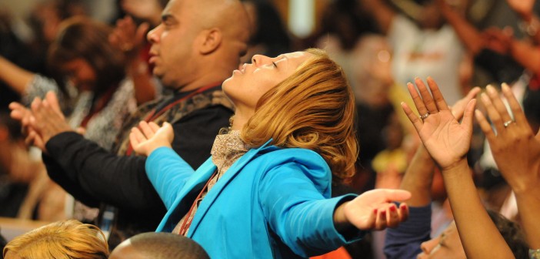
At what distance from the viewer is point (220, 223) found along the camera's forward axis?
4143 millimetres

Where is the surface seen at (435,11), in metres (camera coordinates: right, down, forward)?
(1.09, -0.77, 11.17)

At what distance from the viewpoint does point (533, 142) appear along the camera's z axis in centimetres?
451

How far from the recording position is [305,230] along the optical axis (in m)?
3.61

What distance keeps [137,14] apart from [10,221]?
1.28 meters

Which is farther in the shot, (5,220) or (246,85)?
(5,220)

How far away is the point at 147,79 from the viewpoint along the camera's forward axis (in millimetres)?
7285

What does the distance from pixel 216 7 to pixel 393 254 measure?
1113 mm

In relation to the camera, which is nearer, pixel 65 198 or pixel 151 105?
pixel 151 105

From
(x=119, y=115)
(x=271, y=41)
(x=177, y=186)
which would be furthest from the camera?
(x=271, y=41)

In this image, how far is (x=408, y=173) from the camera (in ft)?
18.7

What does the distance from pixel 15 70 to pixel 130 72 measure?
82.9 inches

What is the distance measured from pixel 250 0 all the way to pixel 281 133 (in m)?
8.81

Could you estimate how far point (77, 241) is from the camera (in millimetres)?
4406

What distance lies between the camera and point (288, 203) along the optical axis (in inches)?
149

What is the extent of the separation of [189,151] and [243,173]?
4.60 feet

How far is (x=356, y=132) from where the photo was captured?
4.78 metres

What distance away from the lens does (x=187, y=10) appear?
609 centimetres

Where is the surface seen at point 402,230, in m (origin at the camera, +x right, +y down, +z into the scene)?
(0.45, 0.34, 5.76)

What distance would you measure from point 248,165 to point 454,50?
257 inches

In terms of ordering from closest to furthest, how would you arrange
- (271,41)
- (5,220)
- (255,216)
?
1. (255,216)
2. (5,220)
3. (271,41)

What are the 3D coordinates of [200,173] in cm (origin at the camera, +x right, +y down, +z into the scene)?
(-19, 12, 468)

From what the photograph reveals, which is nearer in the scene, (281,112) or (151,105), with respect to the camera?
(281,112)
